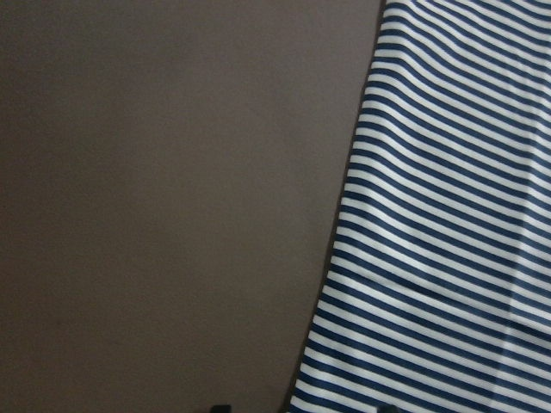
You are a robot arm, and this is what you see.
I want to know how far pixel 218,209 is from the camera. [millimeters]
About 161 millimeters
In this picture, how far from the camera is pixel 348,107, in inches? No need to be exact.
About 7 inches
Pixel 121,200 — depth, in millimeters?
About 156 millimeters
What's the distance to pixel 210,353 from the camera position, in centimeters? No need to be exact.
About 15 centimeters
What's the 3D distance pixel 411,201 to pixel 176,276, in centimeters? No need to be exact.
About 10 centimeters
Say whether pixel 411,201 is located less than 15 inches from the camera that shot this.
Yep
